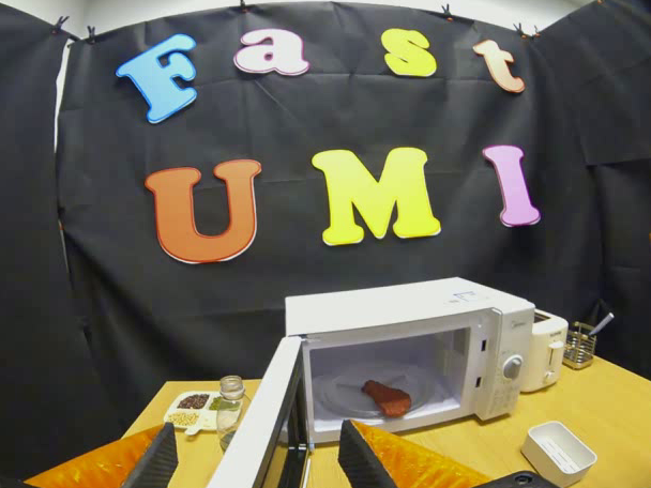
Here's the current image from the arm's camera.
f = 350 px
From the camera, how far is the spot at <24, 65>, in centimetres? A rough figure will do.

The camera is 51 cm from the spot at <24, 65>.

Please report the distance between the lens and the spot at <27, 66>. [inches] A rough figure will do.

The spot at <27, 66> sits about 21 in away.

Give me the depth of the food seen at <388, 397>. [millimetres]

The depth is 519 mm.

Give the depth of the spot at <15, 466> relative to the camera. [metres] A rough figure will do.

I'd say 0.36 m.

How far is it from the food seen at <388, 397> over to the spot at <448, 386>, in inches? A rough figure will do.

I'd say 5 in.

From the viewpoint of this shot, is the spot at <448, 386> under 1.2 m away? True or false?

True

